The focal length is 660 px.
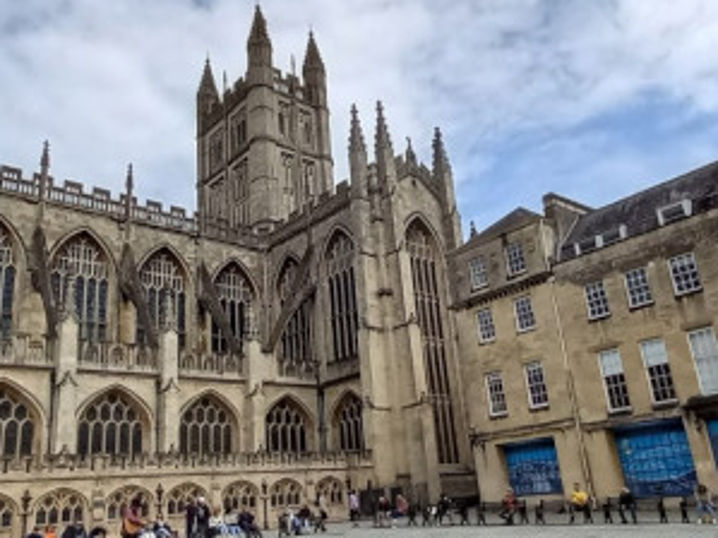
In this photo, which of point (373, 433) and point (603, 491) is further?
point (373, 433)

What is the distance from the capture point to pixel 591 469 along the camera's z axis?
21.1m

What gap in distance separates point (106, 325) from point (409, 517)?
16.3m

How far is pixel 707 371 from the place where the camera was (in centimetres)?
1959

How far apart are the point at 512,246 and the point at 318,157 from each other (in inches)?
1263

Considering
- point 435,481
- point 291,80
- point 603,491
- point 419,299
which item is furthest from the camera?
point 291,80

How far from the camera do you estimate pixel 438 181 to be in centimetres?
3860

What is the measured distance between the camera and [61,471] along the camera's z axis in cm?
2114

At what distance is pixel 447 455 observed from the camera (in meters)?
30.8

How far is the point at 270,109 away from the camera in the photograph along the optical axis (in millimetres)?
51919

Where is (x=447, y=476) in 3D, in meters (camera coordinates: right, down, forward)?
(3.93, 9.38, 29.89)

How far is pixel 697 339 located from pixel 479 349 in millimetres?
7285

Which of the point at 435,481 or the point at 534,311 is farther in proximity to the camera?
the point at 435,481

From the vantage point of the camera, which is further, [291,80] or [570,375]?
[291,80]

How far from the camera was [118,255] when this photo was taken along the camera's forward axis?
31.6 metres

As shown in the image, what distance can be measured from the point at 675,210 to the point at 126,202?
24190mm

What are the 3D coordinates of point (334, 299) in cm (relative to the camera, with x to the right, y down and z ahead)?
(-136, 160, 3494)

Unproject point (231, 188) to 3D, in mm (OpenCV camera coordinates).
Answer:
(-10489, -6559, 53159)

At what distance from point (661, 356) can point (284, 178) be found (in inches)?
1394

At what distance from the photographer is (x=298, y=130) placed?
53867 millimetres

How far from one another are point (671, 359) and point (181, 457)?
17.0 metres

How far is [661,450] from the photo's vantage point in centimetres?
2018

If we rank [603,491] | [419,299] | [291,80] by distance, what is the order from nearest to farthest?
[603,491] → [419,299] → [291,80]
